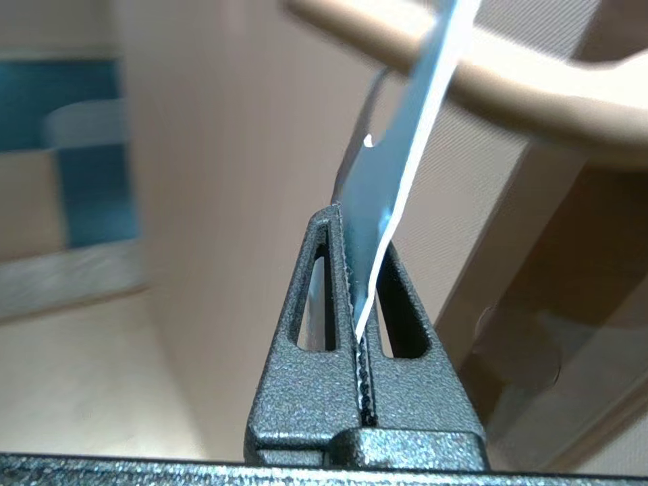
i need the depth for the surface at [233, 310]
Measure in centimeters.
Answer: 53.9 cm
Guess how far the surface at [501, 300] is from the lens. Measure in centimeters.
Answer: 16.7 cm
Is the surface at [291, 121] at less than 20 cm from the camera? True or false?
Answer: false
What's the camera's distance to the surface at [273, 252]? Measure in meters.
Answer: 0.396 m
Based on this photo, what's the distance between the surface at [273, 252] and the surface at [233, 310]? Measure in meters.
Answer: 0.174 m
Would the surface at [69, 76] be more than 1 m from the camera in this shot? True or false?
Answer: true
